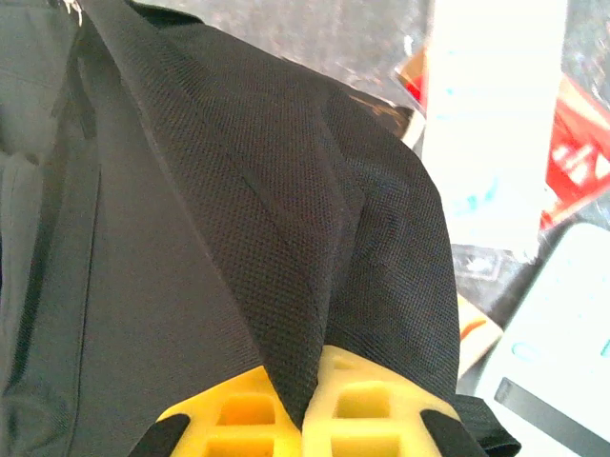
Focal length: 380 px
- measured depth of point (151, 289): 214 mm.
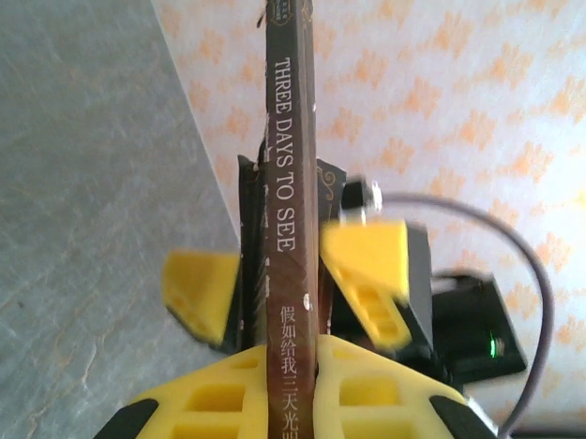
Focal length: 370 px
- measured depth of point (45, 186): 346 mm.
